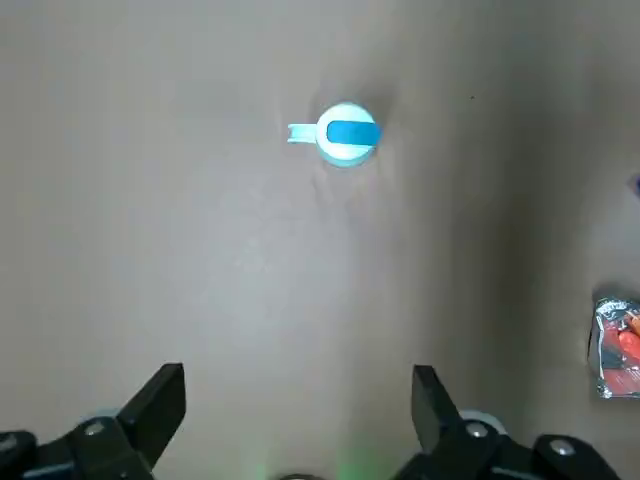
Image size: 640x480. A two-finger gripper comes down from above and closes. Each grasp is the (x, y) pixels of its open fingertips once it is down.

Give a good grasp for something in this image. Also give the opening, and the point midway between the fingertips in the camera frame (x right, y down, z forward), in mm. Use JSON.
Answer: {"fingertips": [[308, 128], [386, 142]], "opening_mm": 85, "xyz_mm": [28, -118, 415]}

